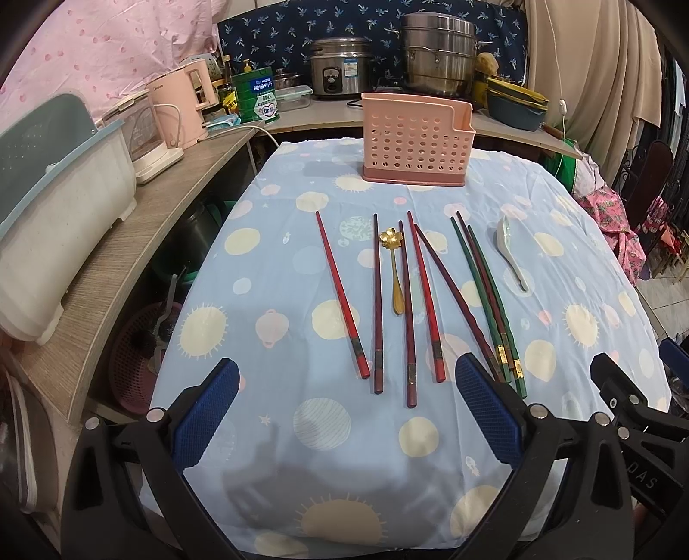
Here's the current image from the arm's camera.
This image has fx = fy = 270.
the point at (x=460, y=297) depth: 26.2 centimetres
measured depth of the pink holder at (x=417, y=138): 35.8 centimetres
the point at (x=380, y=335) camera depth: 24.2 centimetres
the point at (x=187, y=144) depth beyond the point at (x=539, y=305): 31.7 centimetres
